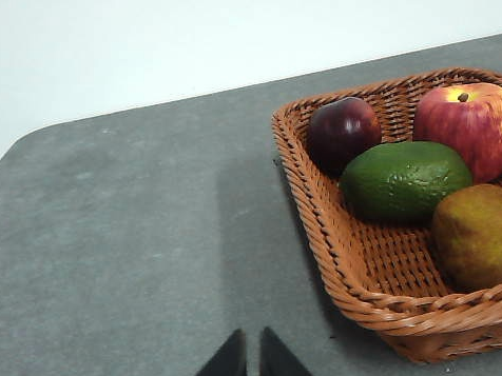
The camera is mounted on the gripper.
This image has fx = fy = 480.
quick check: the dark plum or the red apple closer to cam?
The closer one is the red apple.
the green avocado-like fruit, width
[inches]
Something like 2.2 inches.
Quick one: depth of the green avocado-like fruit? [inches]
Around 12.1 inches.
